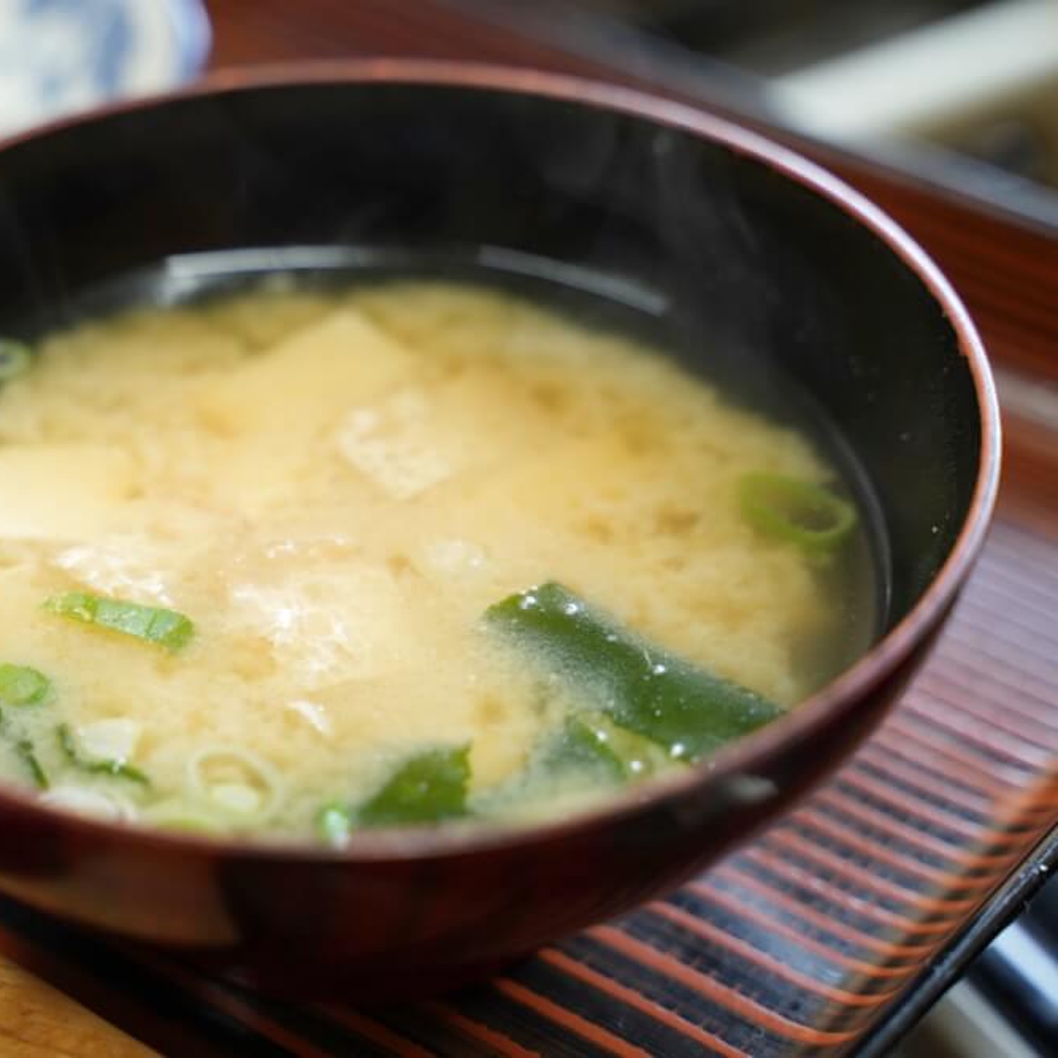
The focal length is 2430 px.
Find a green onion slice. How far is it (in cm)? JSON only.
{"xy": [126, 617], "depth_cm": 19.7}
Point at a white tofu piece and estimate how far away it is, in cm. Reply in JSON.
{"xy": [308, 378], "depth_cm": 22.8}
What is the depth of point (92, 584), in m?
0.20
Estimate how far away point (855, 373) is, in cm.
21.3
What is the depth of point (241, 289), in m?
0.24
